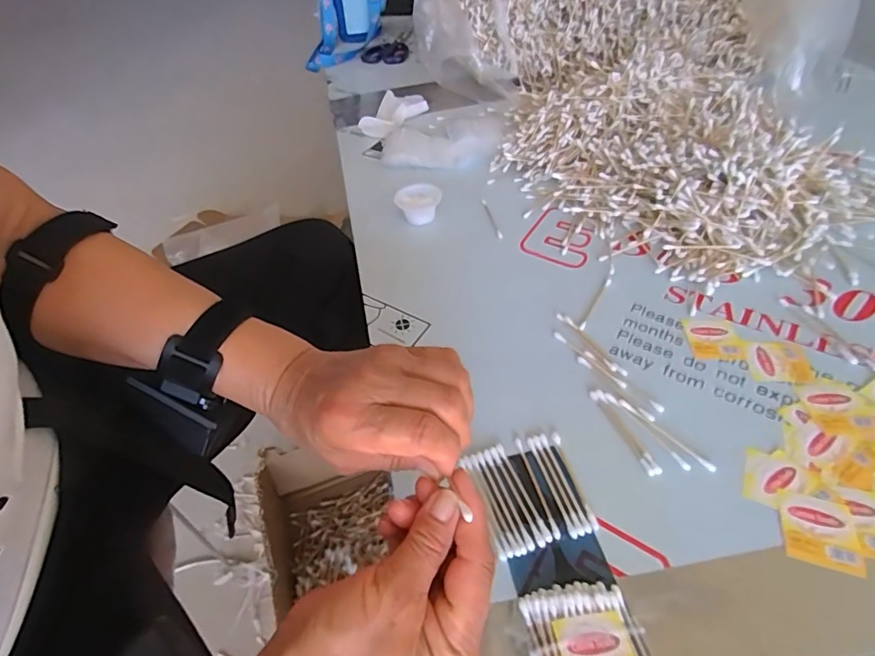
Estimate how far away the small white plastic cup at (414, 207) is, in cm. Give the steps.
Edges: (393, 198), (441, 198)
Physical span ≈ 5.7 cm
Apparent span = 441 - 393 = 48 px
Focal length ≈ 500 px
Depth = focal length * physical span / apparent span = 500 * 5.7 / 48 = 59.4 cm
